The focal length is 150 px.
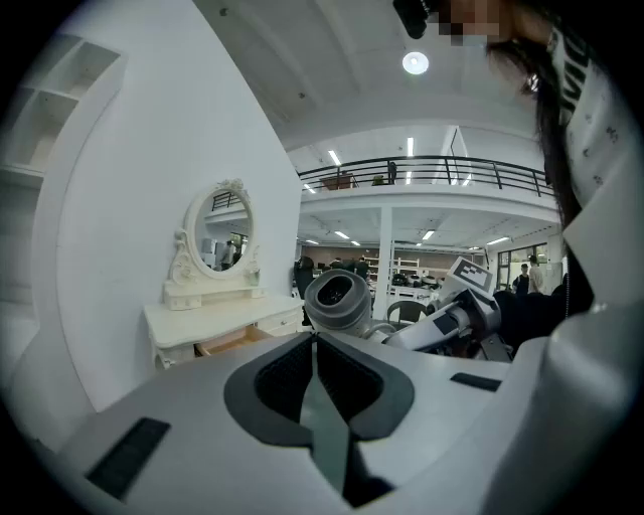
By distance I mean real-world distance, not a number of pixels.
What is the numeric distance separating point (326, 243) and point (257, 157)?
530.8cm

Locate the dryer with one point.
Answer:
(340, 301)

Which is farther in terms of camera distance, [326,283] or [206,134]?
[206,134]

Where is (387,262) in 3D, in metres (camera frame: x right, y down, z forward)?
(1.315, 0.083, 2.758)

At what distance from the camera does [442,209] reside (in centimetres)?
249.2

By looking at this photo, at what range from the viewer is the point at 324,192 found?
3.46 m

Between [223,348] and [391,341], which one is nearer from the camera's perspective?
[391,341]

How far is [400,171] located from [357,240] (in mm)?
3249

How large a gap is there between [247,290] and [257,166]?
0.99 m

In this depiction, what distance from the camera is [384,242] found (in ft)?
9.20

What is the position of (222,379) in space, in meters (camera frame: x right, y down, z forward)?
(-0.040, 0.052, 0.047)

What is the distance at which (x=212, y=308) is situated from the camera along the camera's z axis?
2.373 ft

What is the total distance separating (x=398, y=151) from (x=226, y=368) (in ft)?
19.29

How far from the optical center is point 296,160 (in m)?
5.14

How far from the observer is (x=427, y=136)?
3077 millimetres

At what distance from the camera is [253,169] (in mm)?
1061

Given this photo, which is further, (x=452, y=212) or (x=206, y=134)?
(x=452, y=212)

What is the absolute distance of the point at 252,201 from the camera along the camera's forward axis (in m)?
1.08
